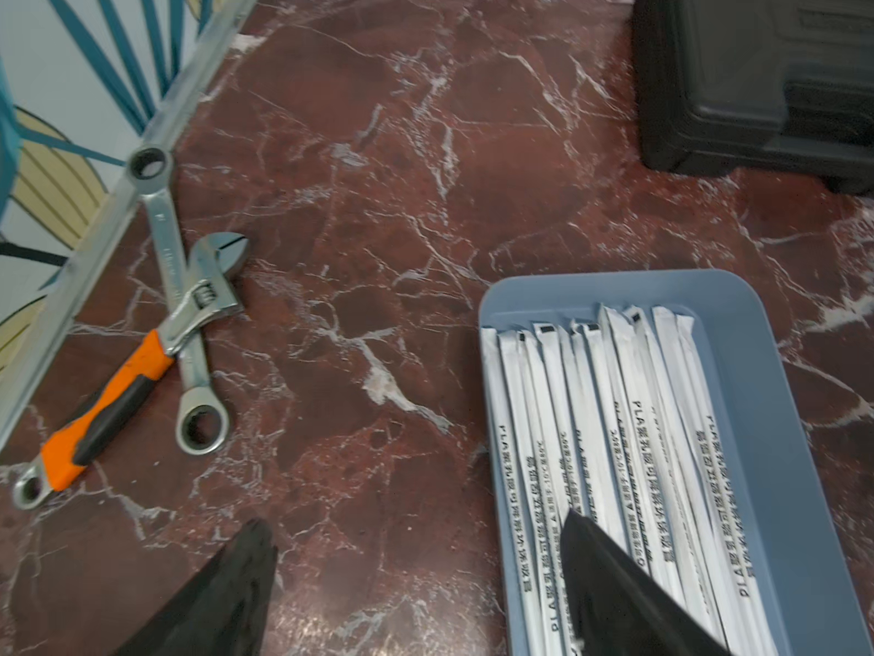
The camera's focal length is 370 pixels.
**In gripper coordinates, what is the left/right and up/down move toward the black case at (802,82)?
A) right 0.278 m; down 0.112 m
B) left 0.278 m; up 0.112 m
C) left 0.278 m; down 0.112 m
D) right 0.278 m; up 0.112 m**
D

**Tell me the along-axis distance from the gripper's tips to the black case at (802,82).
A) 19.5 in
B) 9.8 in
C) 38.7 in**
B

